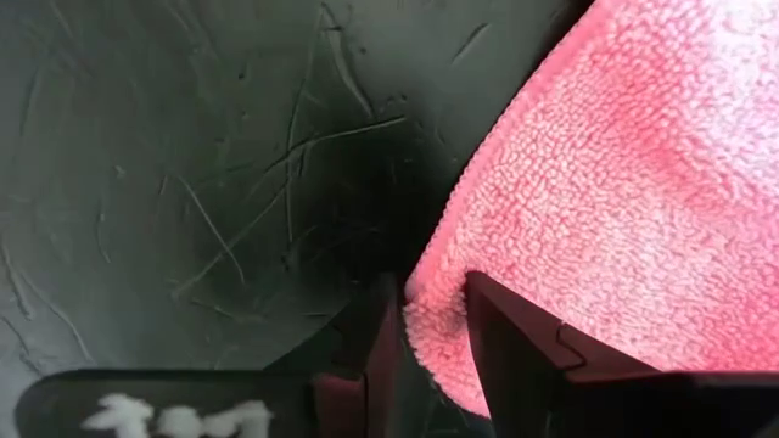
wrist-cam gripper alignment to the pink towel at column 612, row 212 ... right: 4.8 cm / up: 2.2 cm
the pink towel z distance from camera ... 10.3 cm
